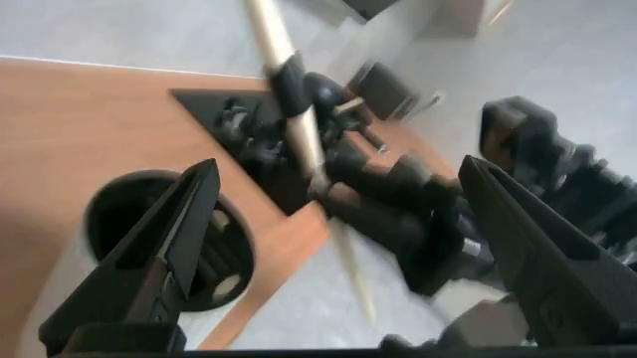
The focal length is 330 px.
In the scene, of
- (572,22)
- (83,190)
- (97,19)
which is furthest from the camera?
(572,22)

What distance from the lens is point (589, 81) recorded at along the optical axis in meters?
1.667

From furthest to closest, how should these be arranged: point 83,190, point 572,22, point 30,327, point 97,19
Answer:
1. point 572,22
2. point 97,19
3. point 83,190
4. point 30,327

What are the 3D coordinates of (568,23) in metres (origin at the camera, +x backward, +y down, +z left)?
(-1.664, -0.844, -1.321)

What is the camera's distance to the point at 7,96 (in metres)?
0.472

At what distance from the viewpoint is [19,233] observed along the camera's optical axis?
0.366 meters

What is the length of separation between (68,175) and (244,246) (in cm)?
34.1

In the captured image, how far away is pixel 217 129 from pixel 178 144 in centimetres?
12.0

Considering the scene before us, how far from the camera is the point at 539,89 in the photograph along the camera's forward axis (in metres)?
1.779

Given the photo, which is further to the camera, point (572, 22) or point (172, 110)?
point (572, 22)

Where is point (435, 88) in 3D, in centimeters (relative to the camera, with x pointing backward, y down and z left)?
(-190.9, -56.9, -70.0)

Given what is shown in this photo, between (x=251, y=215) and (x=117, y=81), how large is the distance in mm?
397

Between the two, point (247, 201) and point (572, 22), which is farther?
point (572, 22)

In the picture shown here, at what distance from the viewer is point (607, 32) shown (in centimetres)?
153.1

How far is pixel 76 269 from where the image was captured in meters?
0.230

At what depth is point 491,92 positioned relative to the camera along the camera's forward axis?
1.874 meters

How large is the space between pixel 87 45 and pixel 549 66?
6.856ft

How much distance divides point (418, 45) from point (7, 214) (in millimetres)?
2065

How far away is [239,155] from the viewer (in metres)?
0.754

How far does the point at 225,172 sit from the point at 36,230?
35.2cm

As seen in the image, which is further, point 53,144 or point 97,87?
point 97,87

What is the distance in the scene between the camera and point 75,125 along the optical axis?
52.3 cm

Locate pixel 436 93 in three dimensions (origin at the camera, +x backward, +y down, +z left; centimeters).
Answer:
(-190.9, -53.3, -70.6)
